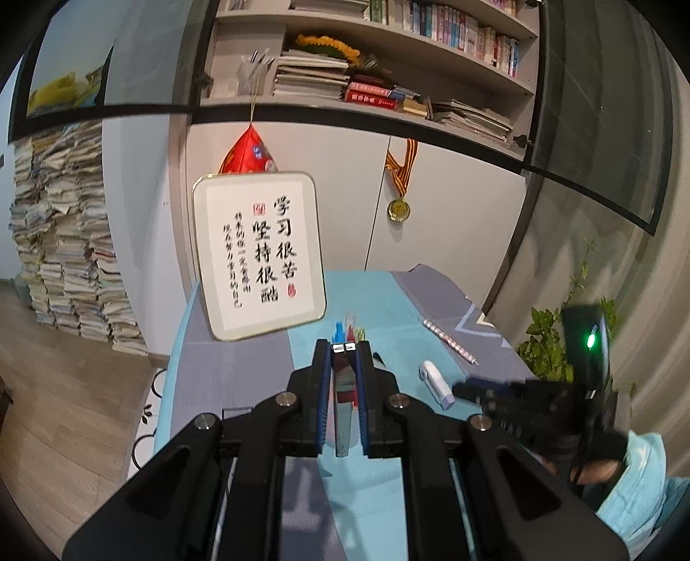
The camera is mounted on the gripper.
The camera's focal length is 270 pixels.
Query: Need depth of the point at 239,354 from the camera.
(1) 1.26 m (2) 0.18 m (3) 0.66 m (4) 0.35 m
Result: 4
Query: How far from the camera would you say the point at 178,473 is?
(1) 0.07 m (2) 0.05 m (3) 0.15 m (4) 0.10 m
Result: 2
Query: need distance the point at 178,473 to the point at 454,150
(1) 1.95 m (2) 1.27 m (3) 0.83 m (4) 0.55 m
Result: 3
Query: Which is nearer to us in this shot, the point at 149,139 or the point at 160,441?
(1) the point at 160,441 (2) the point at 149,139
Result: 1
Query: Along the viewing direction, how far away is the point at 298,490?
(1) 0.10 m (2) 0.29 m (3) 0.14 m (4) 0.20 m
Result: 4
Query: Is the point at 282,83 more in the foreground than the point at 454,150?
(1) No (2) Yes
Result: 2
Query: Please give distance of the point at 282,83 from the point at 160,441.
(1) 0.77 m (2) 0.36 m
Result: 1
